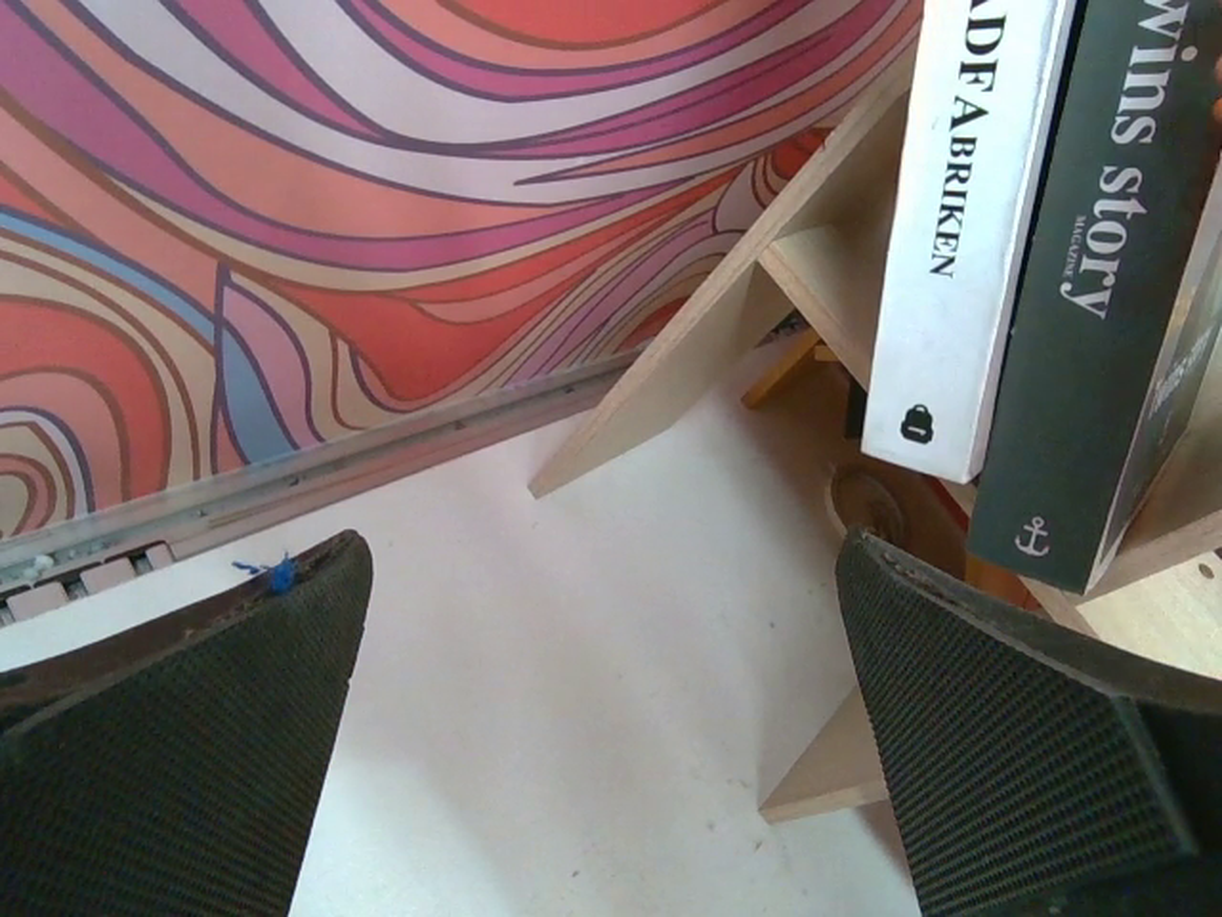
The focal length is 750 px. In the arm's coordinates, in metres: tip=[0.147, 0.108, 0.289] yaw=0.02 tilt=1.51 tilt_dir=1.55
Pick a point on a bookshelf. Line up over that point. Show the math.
Bookshelf: pixel (812, 256)
Going straight down, the gripper lands at: (315, 804)
Error right in the image ~ 0.117 m
Error up in the image ~ 0.185 m
Image right, in the arm's axes = (cos(yaw), sin(yaw)) = (cos(0.02), sin(0.02)) = (1.000, 0.020)
Image up, in the arm's axes = (-sin(yaw), cos(yaw)) = (-0.020, 1.000)
Move = error right * image right + error up * image up = 0.117 * (1.000, 0.020) + 0.185 * (-0.020, 1.000) = (0.113, 0.187) m
Target = tip + move = (0.147, 0.108) + (0.113, 0.187) = (0.260, 0.295) m
Distance to move = sqrt(0.113**2 + 0.187**2) = 0.218 m
Lined up before moving (within 0.02 m)? 0.218 >= 0.02, so no
